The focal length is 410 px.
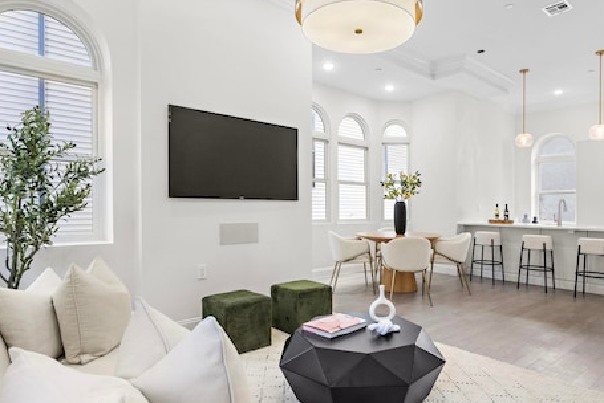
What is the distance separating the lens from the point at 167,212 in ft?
12.2

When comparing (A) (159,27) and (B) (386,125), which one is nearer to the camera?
(A) (159,27)

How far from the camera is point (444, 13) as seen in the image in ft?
15.0

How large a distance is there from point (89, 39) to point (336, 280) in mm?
3884

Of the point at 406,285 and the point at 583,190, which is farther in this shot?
the point at 583,190

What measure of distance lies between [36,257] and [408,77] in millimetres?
5322

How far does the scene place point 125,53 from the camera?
3741 millimetres

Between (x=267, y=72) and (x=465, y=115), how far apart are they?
4299 mm

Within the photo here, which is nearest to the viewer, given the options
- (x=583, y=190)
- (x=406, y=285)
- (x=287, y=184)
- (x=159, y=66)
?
(x=159, y=66)

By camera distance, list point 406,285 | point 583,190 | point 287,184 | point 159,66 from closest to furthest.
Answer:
point 159,66 → point 287,184 → point 406,285 → point 583,190

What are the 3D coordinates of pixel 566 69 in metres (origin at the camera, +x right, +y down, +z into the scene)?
(4.09, -2.04, 6.02)

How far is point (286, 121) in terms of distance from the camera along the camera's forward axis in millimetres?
4470

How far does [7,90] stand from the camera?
3.42 m

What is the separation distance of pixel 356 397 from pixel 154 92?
2.95 metres

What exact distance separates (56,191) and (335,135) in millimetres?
4659

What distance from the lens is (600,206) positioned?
21.9ft

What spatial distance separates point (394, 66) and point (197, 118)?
3.32 meters

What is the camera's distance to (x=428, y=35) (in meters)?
5.15

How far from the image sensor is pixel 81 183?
3.69 m

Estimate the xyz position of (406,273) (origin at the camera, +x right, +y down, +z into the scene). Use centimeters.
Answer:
(146, 100, 553)

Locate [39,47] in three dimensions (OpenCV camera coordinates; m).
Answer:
(-2.07, -1.22, 3.53)

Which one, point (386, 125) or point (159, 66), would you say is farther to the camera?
point (386, 125)

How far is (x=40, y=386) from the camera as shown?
805 millimetres
